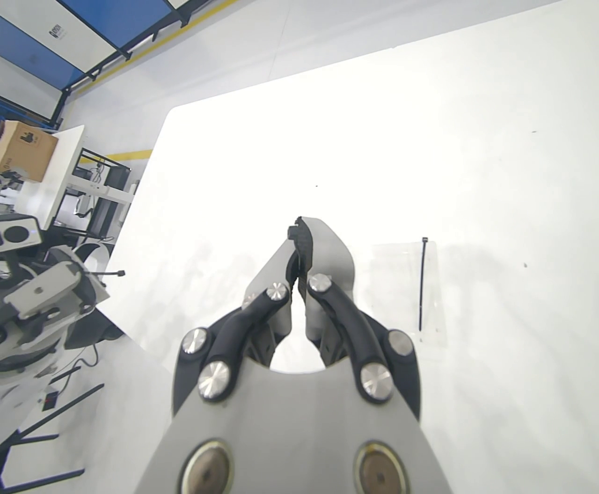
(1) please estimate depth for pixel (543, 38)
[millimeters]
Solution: 230
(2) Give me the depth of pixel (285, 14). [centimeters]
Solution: 160.8
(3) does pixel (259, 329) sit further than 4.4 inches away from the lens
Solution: Nope
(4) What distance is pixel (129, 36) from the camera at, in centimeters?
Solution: 252.3
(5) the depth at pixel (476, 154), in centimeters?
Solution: 23.5
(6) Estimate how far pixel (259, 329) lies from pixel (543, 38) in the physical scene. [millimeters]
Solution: 404
